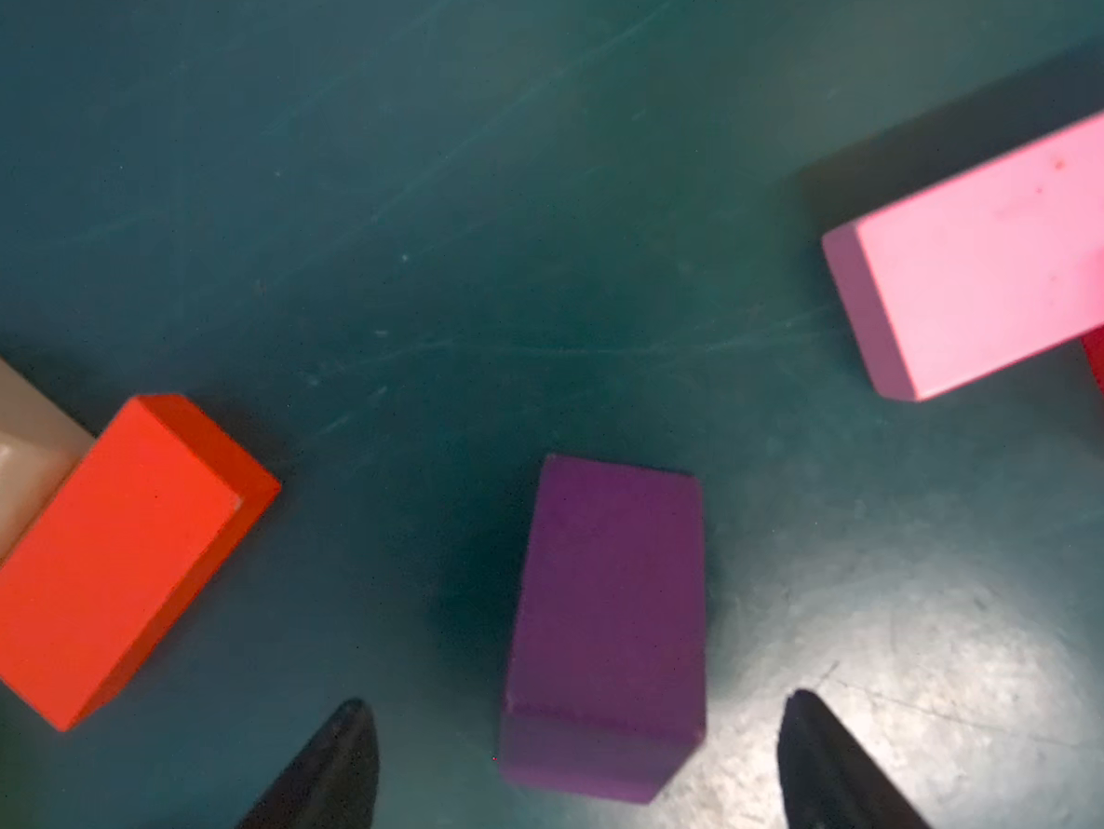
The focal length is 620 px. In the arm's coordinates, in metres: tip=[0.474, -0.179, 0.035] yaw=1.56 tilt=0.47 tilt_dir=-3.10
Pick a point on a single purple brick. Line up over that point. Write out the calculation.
Single purple brick: at (608, 620)
Going straight down, the gripper lands at: (574, 711)
Gap right in the picture ≈ 0.006 m
Gap up in the picture ≈ 0.014 m
Picture right, in the arm's axes = (cos(yaw), sin(yaw)) = (cos(1.56), sin(1.56)) = (0.011, 1.000)
Picture up, in the arm's axes = (-sin(yaw), cos(yaw)) = (-1.000, 0.011)
Move = gap right × picture right + gap up × picture up = 0.006 × (0.011, 1.000) + 0.014 × (-1.000, 0.011) = (-0.014, 0.006) m
Target = tip + move = (0.474, -0.179) + (-0.014, 0.006) = (0.460, -0.173) m
Length of the move = √((-0.014)² + 0.006²) = 0.015 m
Lined up already (within 0.02 m)? 0.015 < 0.02, so yes
